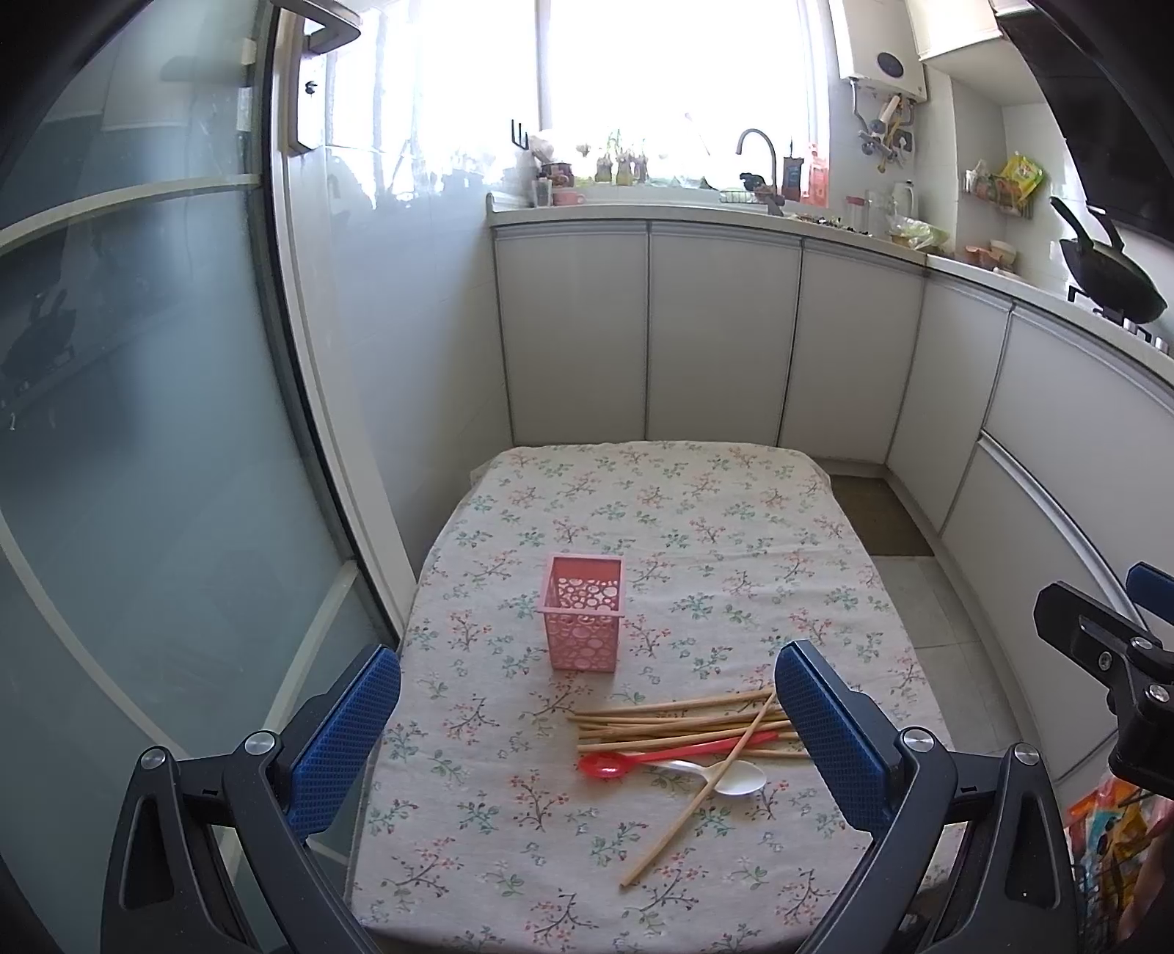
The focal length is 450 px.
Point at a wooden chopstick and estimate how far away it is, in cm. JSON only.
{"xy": [637, 869], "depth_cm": 28.4}
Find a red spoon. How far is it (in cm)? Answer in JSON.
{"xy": [596, 763], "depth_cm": 36.2}
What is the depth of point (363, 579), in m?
0.420
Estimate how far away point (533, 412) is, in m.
1.312
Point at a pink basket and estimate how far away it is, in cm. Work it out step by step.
Pixel: (580, 584)
Edges: (577, 670), (583, 555)
Size in pixels = √((583 − 577)² + (670 − 555)²) = 115 px
Real size ≈ 12.1 cm
Distance = focal length × real size ÷ size in pixels = 450 × 12.1 ÷ 115 = 47.3 cm
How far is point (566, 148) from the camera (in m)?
1.271
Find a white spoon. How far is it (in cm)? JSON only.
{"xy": [743, 776], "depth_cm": 34.4}
